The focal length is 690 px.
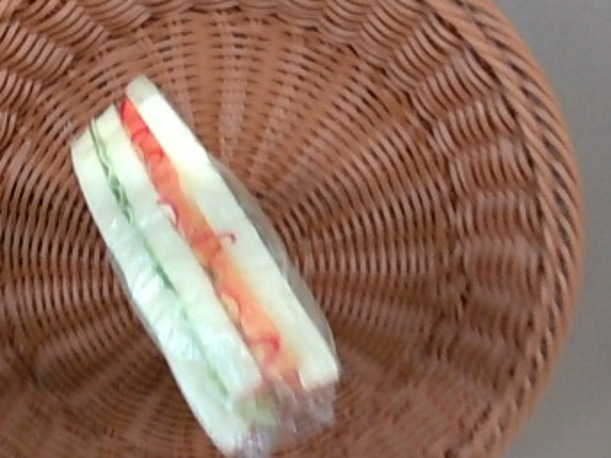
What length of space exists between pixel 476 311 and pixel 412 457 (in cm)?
7.4

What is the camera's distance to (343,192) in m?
0.315

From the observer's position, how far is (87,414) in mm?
327

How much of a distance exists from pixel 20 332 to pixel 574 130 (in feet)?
0.915

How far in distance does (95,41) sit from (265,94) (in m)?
0.076

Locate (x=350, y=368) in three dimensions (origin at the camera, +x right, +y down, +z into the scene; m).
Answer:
(0.022, 0.069, 0.340)

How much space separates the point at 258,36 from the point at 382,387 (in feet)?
0.577

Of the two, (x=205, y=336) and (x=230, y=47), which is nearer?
(x=205, y=336)

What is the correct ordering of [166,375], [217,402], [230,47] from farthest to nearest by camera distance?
[166,375], [230,47], [217,402]

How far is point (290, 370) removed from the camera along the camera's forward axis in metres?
0.217

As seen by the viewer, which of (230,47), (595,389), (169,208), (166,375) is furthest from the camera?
(595,389)

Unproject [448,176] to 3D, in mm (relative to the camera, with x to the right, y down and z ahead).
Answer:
(63, -23, 325)

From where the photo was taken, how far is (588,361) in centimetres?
37.1

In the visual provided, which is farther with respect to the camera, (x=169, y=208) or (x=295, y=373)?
(x=169, y=208)

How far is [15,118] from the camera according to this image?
0.957 feet

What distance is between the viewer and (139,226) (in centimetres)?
25.0

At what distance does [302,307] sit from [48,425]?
6.64 inches

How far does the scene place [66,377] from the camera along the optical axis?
32.1cm

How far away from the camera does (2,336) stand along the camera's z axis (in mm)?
312

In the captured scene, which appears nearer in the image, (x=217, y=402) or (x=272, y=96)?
(x=217, y=402)

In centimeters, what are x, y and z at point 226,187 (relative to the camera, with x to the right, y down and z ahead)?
(-2.9, -1.5, 24.8)

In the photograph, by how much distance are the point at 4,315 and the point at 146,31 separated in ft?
0.484

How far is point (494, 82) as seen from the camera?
0.915 ft
